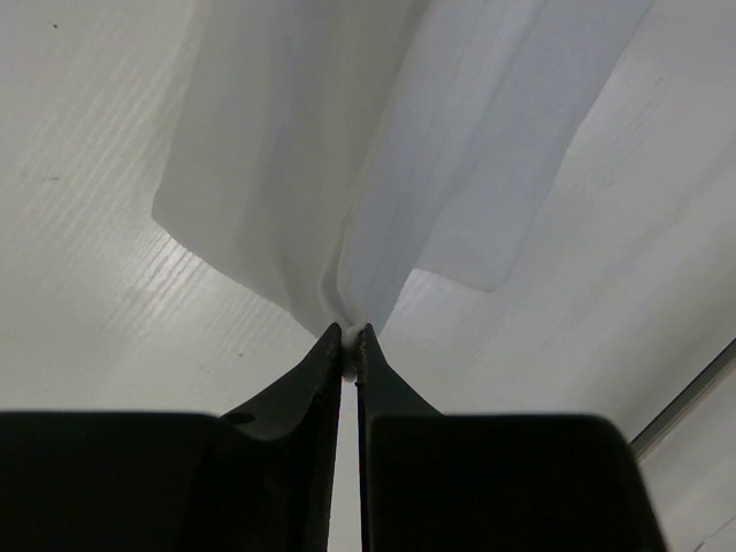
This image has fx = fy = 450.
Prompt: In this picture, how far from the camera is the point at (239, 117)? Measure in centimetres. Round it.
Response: 21 cm

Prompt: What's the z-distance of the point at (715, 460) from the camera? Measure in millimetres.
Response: 365 mm

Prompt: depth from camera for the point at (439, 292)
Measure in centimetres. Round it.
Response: 27 cm

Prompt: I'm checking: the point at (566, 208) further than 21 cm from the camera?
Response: yes

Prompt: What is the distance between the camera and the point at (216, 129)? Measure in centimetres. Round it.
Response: 21 cm

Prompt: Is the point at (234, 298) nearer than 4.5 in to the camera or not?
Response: no

